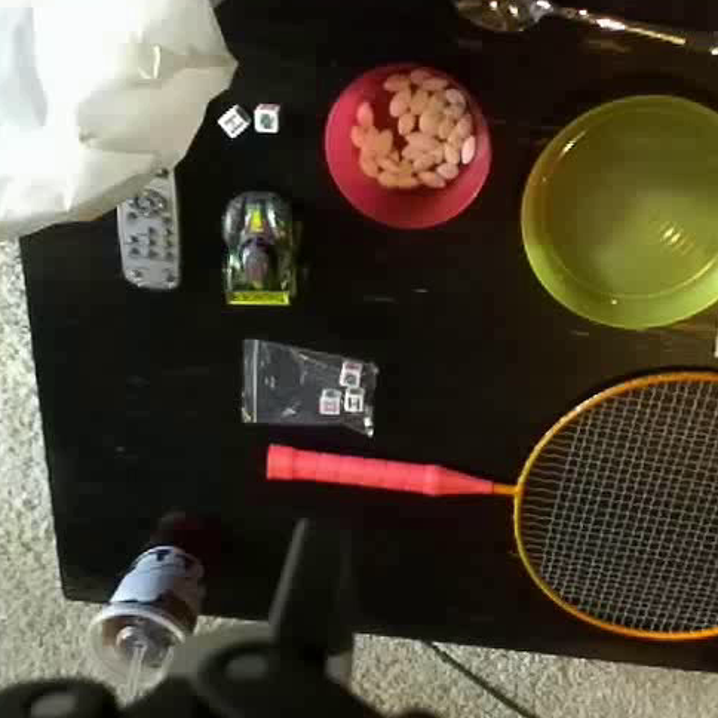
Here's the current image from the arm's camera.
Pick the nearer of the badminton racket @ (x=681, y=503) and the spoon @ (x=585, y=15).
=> The spoon
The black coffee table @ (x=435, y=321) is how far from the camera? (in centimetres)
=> 91.0 centimetres
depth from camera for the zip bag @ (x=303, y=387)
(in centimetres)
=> 94.8 centimetres
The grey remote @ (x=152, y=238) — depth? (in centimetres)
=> 86.7 centimetres
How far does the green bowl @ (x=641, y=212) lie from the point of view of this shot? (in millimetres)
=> 849 millimetres
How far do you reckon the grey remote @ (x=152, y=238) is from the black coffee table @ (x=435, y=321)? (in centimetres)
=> 23.8 centimetres
